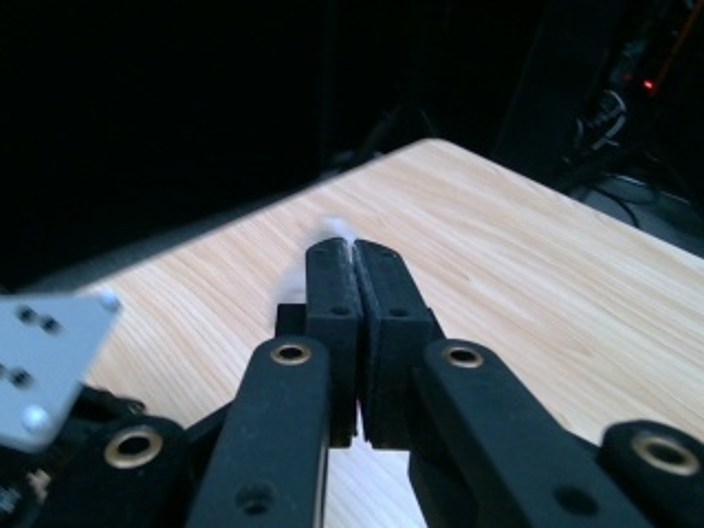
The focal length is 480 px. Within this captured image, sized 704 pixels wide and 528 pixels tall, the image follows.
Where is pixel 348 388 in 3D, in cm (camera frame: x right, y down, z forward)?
(-0.1, 2.1, 8.1)

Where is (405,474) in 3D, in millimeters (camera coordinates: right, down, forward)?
(28, 113, 260)

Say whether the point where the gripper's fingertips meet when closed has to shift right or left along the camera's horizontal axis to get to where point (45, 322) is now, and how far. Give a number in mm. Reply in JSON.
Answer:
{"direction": "left", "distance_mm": 95}

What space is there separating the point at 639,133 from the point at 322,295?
71.42 inches

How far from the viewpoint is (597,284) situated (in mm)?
387

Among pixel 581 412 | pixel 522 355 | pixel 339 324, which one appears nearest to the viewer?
pixel 339 324

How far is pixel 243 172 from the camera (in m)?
0.993

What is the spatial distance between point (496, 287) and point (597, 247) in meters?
0.111

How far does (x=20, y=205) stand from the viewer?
704 millimetres

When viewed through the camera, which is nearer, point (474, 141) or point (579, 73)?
point (579, 73)

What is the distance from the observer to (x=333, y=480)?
0.832ft

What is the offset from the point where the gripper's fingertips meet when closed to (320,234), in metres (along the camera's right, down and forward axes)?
(-0.027, -0.032, 0.297)

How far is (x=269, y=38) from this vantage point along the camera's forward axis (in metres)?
0.888

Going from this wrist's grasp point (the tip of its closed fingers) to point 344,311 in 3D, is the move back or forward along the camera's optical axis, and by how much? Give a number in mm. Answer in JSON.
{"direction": "back", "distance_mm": 31}

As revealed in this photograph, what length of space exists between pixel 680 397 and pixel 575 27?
0.966 meters

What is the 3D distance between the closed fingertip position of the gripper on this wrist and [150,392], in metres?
0.223

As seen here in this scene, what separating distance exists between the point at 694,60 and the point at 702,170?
0.319 metres

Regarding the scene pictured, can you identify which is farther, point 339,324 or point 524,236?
point 524,236

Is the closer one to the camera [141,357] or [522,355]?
[141,357]

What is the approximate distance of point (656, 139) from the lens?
1.590 m

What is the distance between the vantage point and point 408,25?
43.95 inches

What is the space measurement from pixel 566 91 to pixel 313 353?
1.234 metres

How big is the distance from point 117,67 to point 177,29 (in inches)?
4.61

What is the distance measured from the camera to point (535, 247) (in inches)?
16.36

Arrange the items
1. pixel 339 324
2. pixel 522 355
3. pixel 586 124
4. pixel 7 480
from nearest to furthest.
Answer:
1. pixel 339 324
2. pixel 7 480
3. pixel 522 355
4. pixel 586 124

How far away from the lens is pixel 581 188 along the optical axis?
165.7 centimetres

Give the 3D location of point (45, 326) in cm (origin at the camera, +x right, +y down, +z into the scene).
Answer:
(-9.6, 2.0, 14.1)
